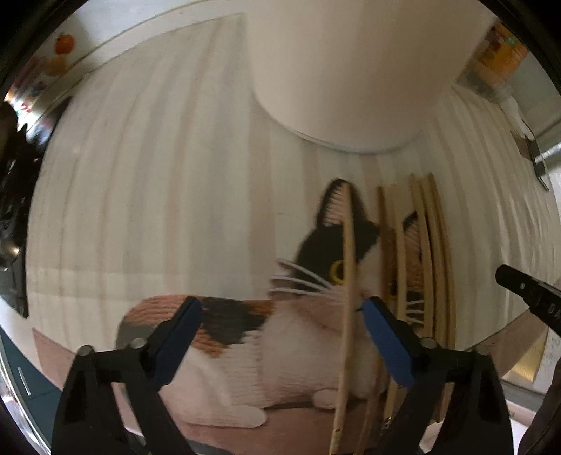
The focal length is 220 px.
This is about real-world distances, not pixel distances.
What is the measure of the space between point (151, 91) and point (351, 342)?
0.300 m

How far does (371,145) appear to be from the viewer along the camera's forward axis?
0.443ft

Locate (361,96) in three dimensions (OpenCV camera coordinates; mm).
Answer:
(42, -74, 90)

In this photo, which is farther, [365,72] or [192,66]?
[192,66]

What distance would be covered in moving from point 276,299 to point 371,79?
136 millimetres

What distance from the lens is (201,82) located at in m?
0.162

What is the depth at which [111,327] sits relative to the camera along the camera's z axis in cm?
12.6

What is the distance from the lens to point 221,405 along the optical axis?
0.383 feet

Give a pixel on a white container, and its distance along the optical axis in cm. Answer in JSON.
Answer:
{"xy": [351, 70], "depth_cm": 7.5}

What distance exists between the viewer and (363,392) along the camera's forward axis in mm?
119

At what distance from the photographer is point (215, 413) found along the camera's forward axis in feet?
0.378

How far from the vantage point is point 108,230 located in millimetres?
139

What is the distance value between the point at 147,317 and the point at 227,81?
21.5 centimetres

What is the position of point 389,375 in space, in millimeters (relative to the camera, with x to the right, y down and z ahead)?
(79, 103, 121)

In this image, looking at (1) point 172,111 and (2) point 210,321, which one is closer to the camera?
(2) point 210,321

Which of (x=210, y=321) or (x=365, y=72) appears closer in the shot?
(x=365, y=72)

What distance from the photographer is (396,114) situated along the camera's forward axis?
0.100m

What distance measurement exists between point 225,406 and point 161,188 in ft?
0.561

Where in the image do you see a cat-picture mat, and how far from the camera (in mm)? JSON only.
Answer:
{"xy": [245, 333], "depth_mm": 128}
